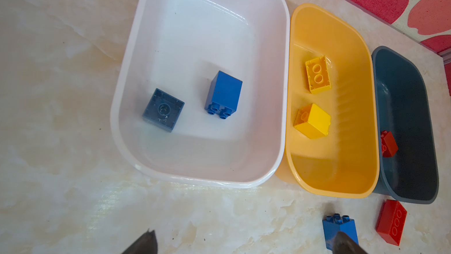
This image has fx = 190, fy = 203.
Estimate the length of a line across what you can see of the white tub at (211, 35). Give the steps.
Actual size ≈ 16.7 cm
Edge pixels: (121, 66), (284, 76)
Size in the image = √((284 - 121)² + (76 - 66)²) = 163 px
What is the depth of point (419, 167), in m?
0.361
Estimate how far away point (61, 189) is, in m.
0.178
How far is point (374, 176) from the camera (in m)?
0.269
